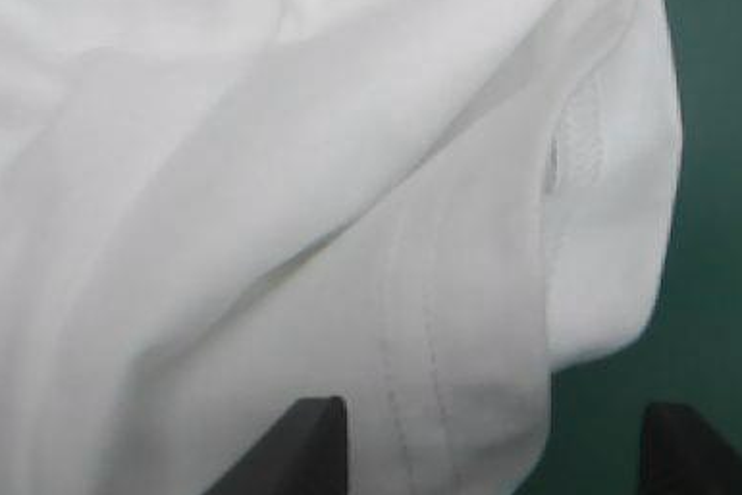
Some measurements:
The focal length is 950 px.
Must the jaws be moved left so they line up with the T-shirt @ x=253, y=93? yes
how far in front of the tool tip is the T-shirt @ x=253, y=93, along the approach 6.2 centimeters
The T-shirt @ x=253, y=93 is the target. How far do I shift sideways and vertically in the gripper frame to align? left 4.2 centimeters, up 3.5 centimeters
